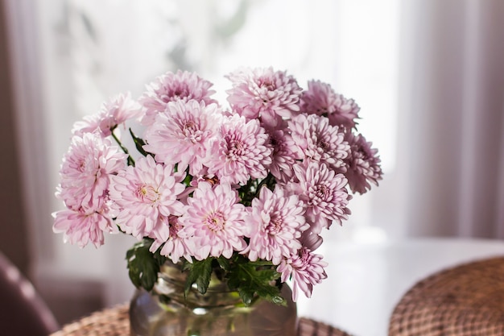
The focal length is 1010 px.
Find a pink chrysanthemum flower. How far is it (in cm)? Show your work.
Pixel: (146, 196)
Endpoints: (121, 228), (169, 165)
Apparent span = √((169 - 121)² + (228 - 165)²) = 79 px
Real span ≈ 6.0 cm
Depth = focal length × real span / apparent span = 1010 × 6.0 / 79 = 76.7 cm
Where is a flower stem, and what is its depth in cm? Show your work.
Pixel: (122, 147)
Endpoints: (110, 129), (134, 165)
Apparent span = √((134 - 110)² + (165 - 129)²) = 43 px
Real span ≈ 3.7 cm
Depth = focal length × real span / apparent span = 1010 × 3.7 / 43 = 86.9 cm
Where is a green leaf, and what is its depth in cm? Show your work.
Pixel: (254, 280)
Endpoints: (230, 267), (284, 300)
Apparent span = √((284 - 230)² + (300 - 267)²) = 63 px
Real span ≈ 5.2 cm
Depth = focal length × real span / apparent span = 1010 × 5.2 / 63 = 83.4 cm
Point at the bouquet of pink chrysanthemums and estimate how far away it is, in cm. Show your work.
Pixel: (217, 179)
Endpoints: (58, 188), (379, 169)
Apparent span = √((379 - 58)² + (188 - 169)²) = 322 px
Real span ≈ 25.0 cm
Depth = focal length × real span / apparent span = 1010 × 25.0 / 322 = 78.4 cm
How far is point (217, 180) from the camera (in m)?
0.785
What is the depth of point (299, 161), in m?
0.808
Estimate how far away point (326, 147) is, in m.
0.797
